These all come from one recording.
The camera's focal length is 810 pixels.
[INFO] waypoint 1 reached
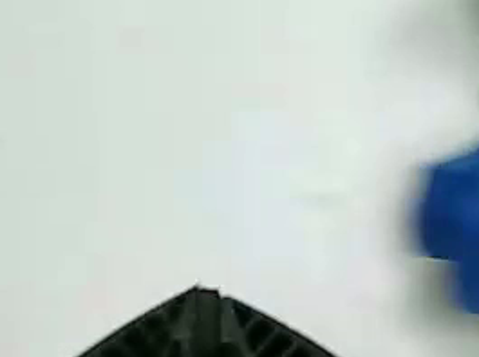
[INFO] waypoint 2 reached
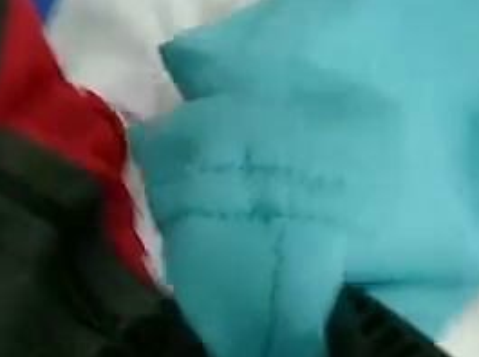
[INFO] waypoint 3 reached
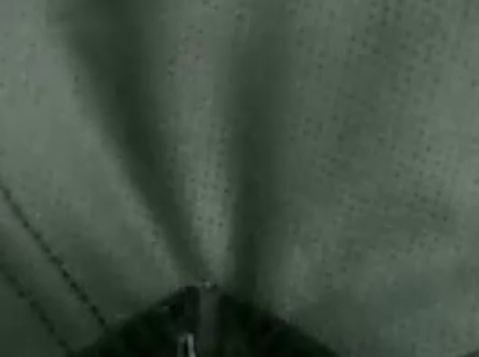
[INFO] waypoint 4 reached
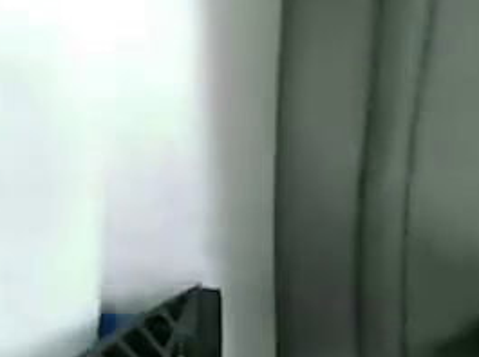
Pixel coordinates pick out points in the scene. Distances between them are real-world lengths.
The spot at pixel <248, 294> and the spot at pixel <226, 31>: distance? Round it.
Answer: approximately 4 centimetres
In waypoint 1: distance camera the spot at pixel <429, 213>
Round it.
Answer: approximately 18 centimetres
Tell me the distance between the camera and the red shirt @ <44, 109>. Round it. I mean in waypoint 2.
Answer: approximately 23 centimetres
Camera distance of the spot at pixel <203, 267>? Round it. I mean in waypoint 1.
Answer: approximately 26 centimetres
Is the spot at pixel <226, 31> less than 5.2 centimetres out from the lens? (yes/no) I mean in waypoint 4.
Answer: no
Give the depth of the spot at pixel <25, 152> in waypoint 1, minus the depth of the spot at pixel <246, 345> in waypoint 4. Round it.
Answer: 23 centimetres
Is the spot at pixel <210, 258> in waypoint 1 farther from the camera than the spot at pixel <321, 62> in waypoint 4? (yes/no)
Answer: yes
